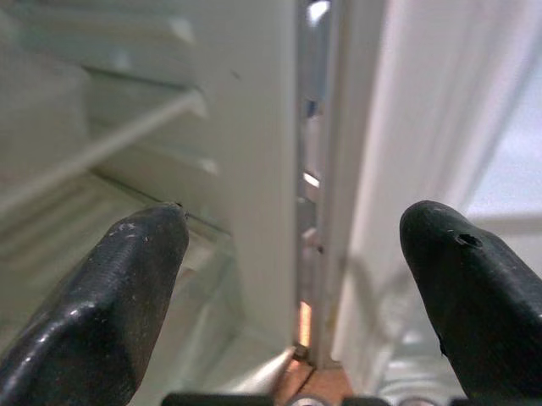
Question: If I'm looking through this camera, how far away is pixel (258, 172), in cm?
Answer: 31.1 centimetres

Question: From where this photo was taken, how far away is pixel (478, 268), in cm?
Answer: 6.7 centimetres

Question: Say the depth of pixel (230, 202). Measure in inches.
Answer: 14.2 inches

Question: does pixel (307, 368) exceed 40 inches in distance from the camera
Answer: no

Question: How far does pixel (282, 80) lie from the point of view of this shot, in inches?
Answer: 9.4 inches

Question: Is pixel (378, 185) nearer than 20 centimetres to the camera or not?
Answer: no

